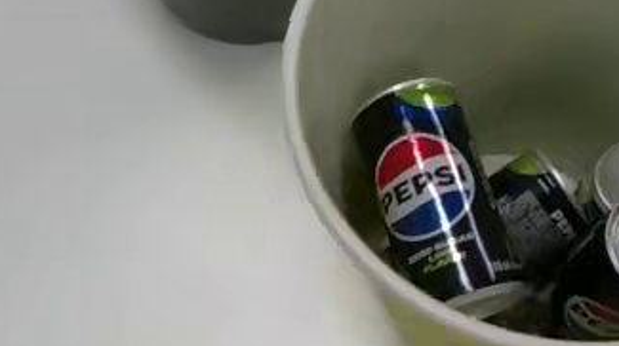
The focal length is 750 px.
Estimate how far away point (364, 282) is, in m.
0.479
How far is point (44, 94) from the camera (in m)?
0.517
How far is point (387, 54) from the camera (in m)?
0.350
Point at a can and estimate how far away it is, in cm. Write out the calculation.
Position in the image: (439, 211)
Edges: (385, 222), (487, 184)
Apparent size = sqrt((487 - 385)^2 + (222 - 184)^2) = 109 px
True size ≈ 4.9 cm
Depth = focal length * true size / apparent size = 750 * 4.9 / 109 = 33.7 cm
